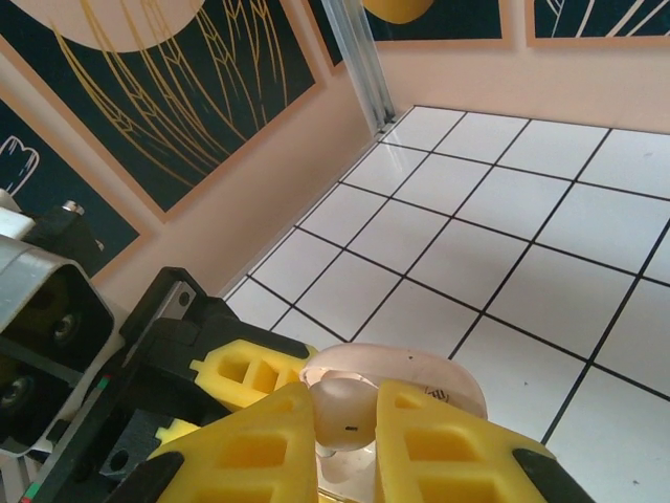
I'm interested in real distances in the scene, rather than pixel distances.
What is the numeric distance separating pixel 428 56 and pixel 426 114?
9.1 cm

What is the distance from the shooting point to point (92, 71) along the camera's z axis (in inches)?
17.77

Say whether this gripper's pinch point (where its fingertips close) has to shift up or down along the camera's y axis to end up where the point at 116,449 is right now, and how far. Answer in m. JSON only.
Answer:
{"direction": "down", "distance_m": 0.025}

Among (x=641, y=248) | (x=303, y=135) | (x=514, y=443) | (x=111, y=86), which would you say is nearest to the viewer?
(x=514, y=443)

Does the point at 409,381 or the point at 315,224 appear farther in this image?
the point at 315,224

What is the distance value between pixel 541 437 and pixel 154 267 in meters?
0.50

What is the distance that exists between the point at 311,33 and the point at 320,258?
1.133 feet

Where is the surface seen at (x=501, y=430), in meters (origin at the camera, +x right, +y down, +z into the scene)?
(0.028, 0.029, 0.068)

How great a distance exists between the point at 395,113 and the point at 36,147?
21.53 inches

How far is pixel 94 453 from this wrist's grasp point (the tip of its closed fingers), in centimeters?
9.0

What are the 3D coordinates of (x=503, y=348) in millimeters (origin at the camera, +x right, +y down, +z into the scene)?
(155, 85, 380)

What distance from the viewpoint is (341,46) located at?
655 millimetres

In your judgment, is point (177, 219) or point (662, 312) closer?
point (662, 312)

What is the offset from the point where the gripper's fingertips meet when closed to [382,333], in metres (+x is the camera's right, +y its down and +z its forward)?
(0.049, 0.048, 0.345)

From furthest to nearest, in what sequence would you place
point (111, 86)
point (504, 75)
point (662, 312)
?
point (504, 75)
point (111, 86)
point (662, 312)

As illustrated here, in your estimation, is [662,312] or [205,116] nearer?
[662,312]

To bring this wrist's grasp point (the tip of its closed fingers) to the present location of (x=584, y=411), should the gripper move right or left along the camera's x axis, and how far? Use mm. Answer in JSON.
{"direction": "right", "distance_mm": 195}

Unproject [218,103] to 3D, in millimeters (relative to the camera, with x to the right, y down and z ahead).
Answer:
(-158, -207, 558)

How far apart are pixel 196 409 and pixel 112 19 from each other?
0.48 meters

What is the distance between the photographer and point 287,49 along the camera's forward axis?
0.60 meters

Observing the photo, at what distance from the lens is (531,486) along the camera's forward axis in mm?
54

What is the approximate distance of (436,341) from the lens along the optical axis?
41.0 centimetres

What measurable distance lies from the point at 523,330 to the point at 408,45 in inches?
18.03

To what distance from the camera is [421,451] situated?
0.07 m

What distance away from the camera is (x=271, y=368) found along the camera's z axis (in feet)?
0.44

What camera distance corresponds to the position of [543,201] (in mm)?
469

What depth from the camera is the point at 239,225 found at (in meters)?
0.64
